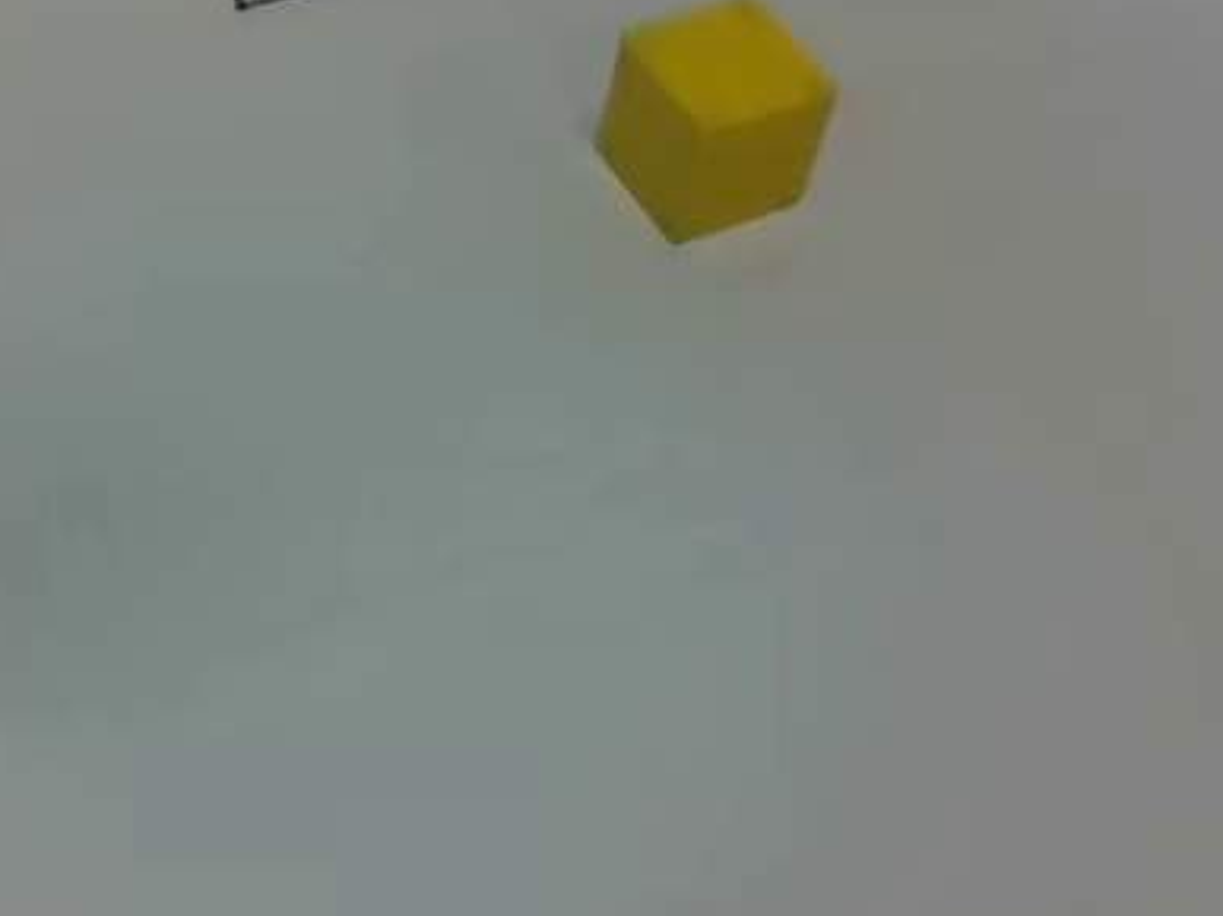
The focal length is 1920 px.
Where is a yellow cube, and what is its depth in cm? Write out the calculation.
Location: (720, 103)
Opposite edges: (601, 155), (827, 80)
Size in pixels = √((827 - 601)² + (155 - 80)²) = 238 px
Real size ≈ 5.9 cm
Distance = focal length × real size / size in pixels = 1920 × 5.9 / 238 = 47.6 cm
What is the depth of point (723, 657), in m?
0.405
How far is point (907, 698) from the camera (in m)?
0.400
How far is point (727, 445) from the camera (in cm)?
44.2
